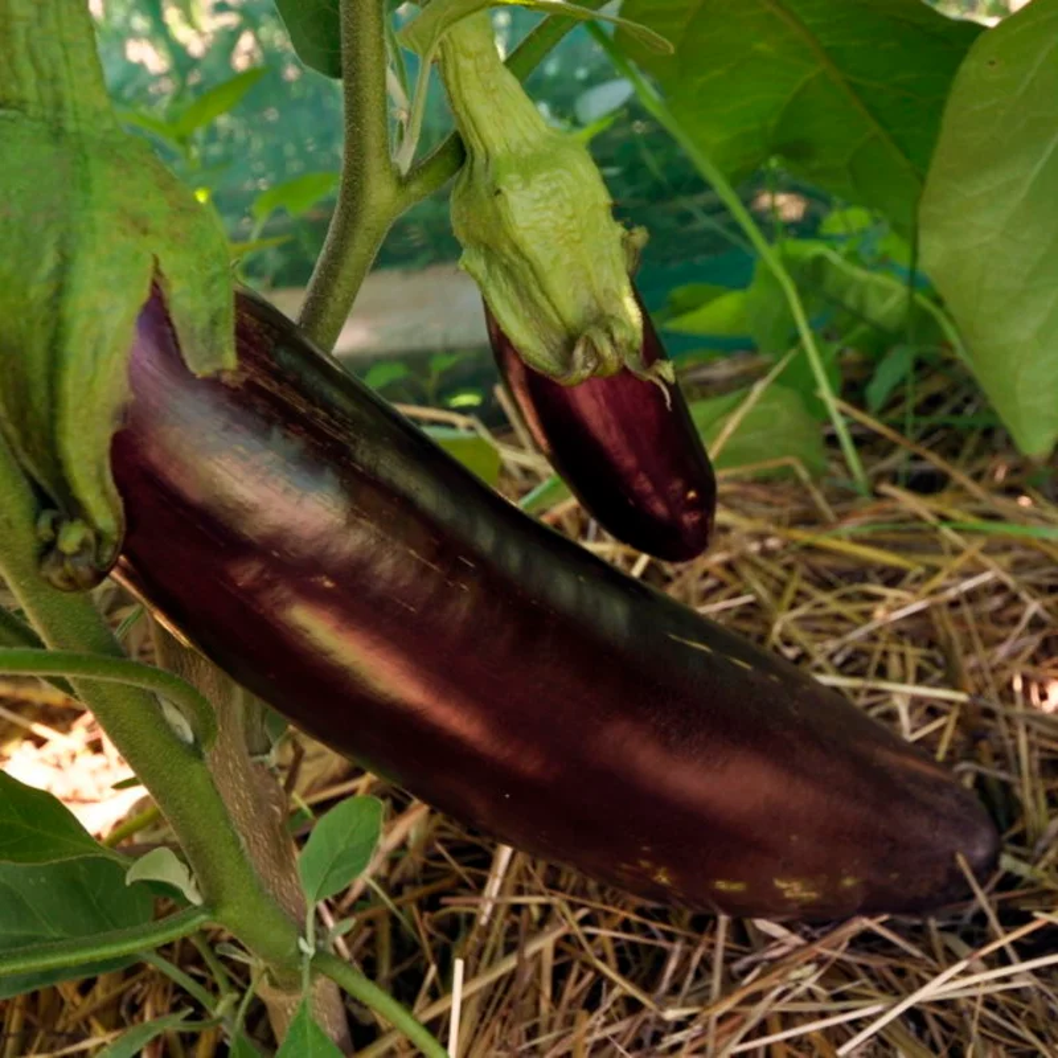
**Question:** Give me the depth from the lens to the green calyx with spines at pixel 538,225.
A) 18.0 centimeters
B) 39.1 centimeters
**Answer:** B

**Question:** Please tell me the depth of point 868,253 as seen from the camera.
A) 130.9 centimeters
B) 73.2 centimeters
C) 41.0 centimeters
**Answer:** B

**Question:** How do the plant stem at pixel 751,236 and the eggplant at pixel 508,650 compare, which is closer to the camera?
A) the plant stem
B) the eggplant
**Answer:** B

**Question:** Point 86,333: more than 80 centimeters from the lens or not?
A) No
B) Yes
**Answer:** A

